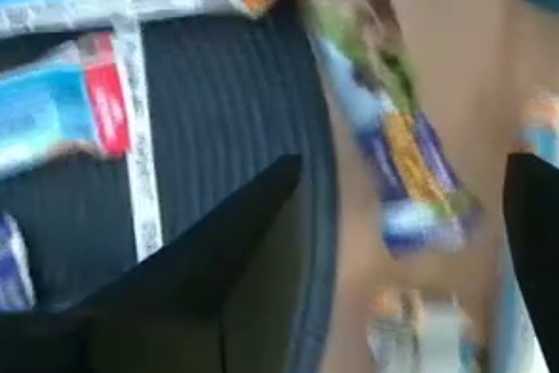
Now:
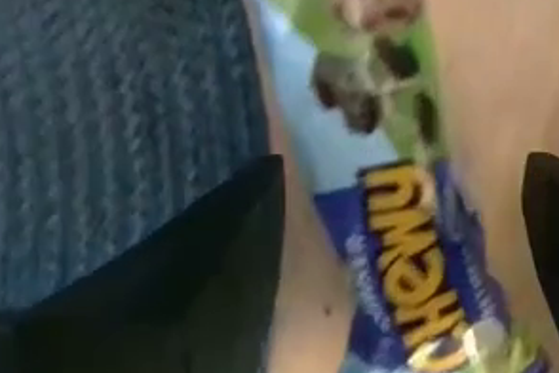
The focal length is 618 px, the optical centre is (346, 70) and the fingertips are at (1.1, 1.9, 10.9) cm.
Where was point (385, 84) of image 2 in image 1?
[385, 73]
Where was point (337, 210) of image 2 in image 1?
[367, 142]
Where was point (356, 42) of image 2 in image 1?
[371, 54]
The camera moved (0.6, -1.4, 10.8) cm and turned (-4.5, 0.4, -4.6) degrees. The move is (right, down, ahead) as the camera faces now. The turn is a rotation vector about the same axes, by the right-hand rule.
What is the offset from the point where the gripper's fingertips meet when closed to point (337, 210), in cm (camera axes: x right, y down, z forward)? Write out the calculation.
Same point in image 1: (367, 142)
Lens distortion: small
Corrected for the turn = (367, 142) rotated by (4.5, -0.4, 4.6) degrees = (359, 94)
Disparity in y = 94 - 210 = -116 px
Pixels from centre = 94 - 70 = 24 px
Depth = (focal length × move down - pixels from centre × move ahead) / disparity = (618 × (-1.4) - 24 × 10.8) / (-116) = (-865.2 - 259.2) / (-116) = -1124.4 / (-116) = 9.7 cm
Right of the camera = (x - centre x) × depth / focal length = (337 - 346) × 9.7 / 618 = -0.1 cm
Down from the camera = (y - centre y) × depth / focal length = (210 - 70) × 9.7 / 618 = 2.2 cm
Offset = (right, down, depth) - fingertips = (-0.1, 2.2, 9.7) - (1.1, 1.9, 10.9) = (-1.2, 0.3, -1.2) cm
If I closed now, would that point be between the fingertips? yes
